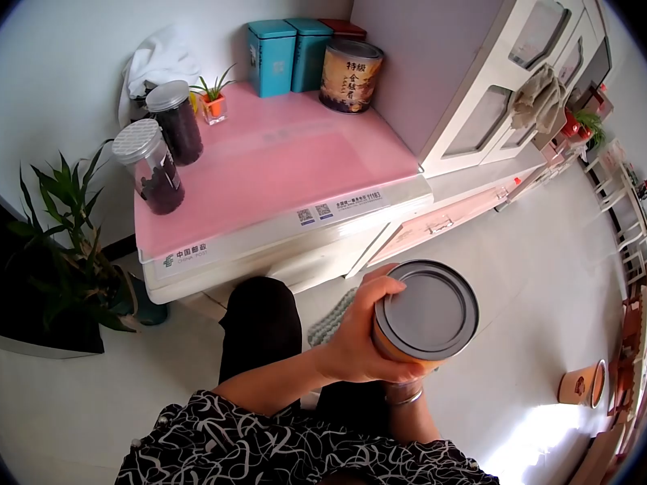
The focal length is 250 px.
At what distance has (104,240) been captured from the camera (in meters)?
0.578

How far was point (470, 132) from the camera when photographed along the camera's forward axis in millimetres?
371

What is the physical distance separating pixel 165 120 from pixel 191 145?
0.064 meters

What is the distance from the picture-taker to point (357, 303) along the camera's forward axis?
0.673ft

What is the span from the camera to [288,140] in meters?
0.350

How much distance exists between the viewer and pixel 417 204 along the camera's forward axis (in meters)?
0.373

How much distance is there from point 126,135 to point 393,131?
0.412 m

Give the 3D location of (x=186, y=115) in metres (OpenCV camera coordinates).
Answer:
(-0.180, -0.169, 0.260)

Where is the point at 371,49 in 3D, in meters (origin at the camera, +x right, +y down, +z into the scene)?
(0.089, -0.345, 0.339)

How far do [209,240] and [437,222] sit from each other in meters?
0.607

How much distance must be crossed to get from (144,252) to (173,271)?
0.167 ft

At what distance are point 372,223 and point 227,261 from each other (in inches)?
7.89

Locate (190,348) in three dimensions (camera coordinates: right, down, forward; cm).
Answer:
(-43.9, 35.3, 68.5)

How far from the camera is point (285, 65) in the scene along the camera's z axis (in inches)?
13.88

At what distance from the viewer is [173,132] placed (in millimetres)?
255

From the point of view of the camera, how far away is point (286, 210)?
0.307 m

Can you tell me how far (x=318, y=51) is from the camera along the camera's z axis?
1.102 ft
